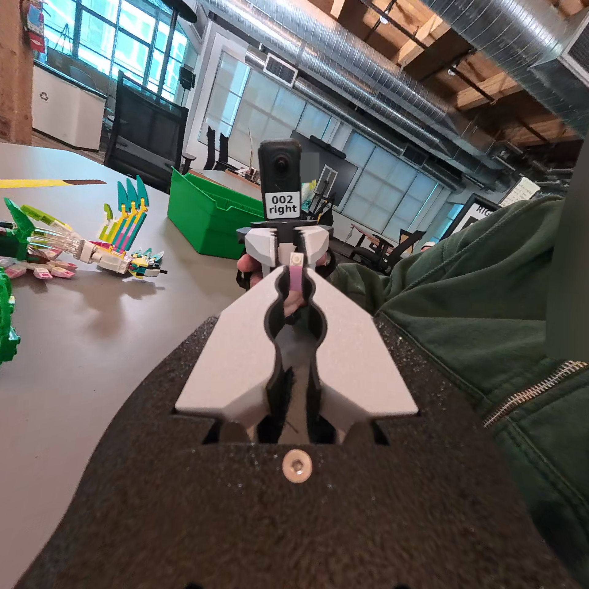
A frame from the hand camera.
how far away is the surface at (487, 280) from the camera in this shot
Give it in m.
Seen from the camera, the surface at (487, 280) lies at a depth of 0.248 metres.
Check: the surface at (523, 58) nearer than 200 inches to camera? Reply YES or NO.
YES.
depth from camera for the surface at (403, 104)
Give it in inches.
Measured from the camera, the surface at (403, 104) is 163.8 inches away.
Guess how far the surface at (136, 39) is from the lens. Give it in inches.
The distance from the camera to the surface at (136, 39) is 167.4 inches.
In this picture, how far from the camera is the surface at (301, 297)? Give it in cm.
Along the camera's viewing axis, the surface at (301, 297) is 27.2 centimetres out.
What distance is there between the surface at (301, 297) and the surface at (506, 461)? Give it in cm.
The 3D distance between the surface at (301, 297) and the surface at (506, 461) comes to 20.1 centimetres.
